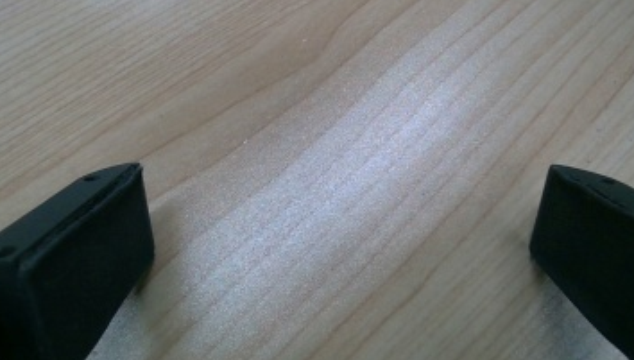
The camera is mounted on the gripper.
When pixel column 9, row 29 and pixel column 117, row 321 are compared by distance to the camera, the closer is pixel column 117, row 321.
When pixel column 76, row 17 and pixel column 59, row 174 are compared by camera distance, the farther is pixel column 76, row 17.
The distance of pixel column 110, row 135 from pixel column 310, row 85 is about six centimetres.
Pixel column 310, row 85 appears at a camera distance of twelve centimetres.
